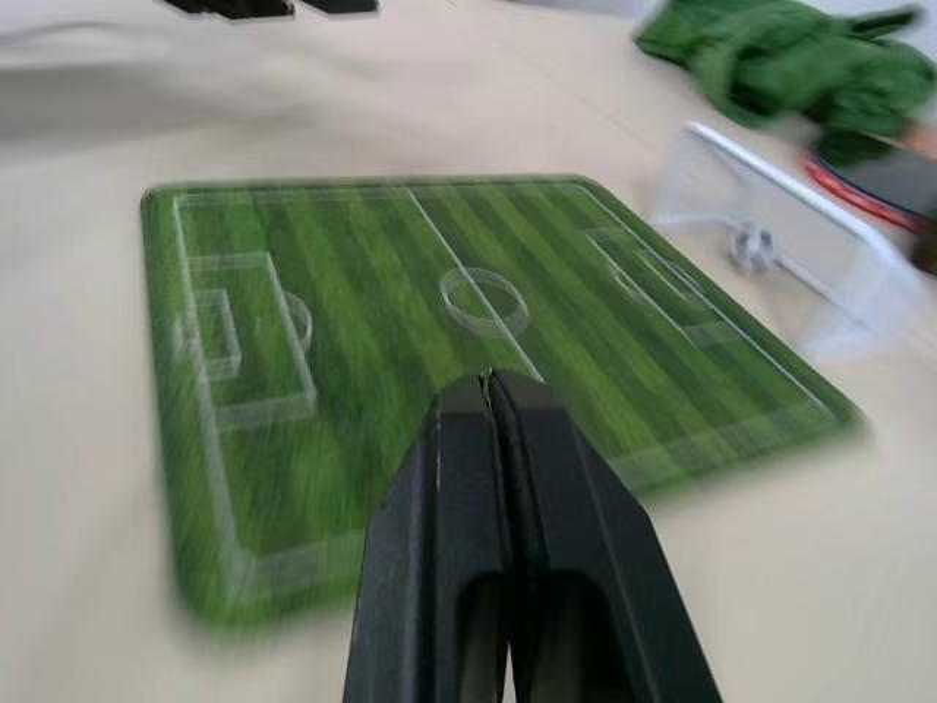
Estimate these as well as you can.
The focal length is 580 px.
depth of the soccer ball
Give it in inches. Format: JSON
=> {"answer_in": 11.6}
Looking at the soccer ball, how wide is it? Give it in inches. Format: JSON
=> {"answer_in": 0.9}
